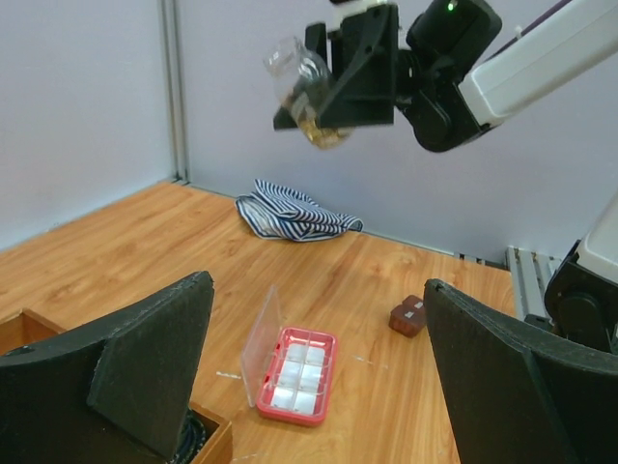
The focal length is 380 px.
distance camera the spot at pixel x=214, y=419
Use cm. approx. 29.2cm
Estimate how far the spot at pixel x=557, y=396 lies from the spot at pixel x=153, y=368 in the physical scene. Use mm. approx. 91mm
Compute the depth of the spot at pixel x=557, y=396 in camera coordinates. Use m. approx. 0.063m
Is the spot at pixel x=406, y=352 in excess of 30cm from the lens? yes
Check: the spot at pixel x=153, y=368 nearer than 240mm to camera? yes
